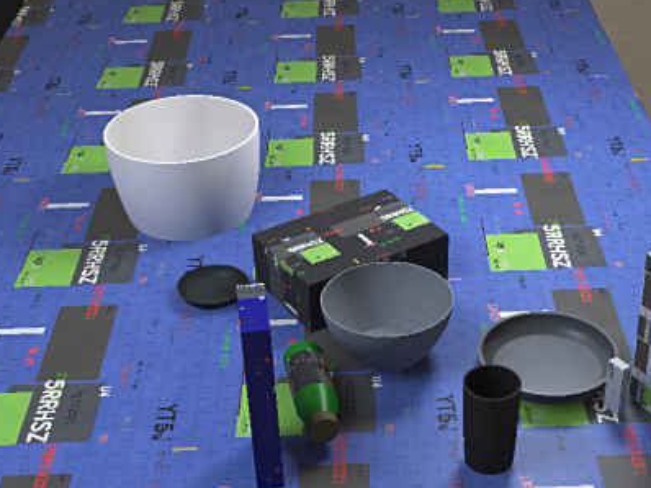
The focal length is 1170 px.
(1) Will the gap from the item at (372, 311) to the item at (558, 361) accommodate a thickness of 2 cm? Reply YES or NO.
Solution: YES.
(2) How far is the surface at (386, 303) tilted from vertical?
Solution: 31°.
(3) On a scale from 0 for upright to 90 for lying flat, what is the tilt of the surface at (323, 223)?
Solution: 90°.
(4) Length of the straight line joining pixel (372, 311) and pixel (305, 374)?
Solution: 16 cm.
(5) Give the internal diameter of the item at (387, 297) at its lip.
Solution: 14 cm.
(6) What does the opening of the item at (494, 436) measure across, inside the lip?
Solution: 5 cm.
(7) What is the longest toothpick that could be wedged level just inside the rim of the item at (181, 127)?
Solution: 19 cm.
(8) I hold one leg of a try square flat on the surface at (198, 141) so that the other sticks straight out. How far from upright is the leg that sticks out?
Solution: 82°.
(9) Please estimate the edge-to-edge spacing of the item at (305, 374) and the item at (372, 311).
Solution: 2 cm.
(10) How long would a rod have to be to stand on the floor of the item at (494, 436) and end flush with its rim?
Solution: 9 cm.
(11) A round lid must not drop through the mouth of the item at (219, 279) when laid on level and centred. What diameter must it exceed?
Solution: 8 cm.
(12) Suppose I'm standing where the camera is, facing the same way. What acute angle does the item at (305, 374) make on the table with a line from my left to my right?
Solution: 79°.
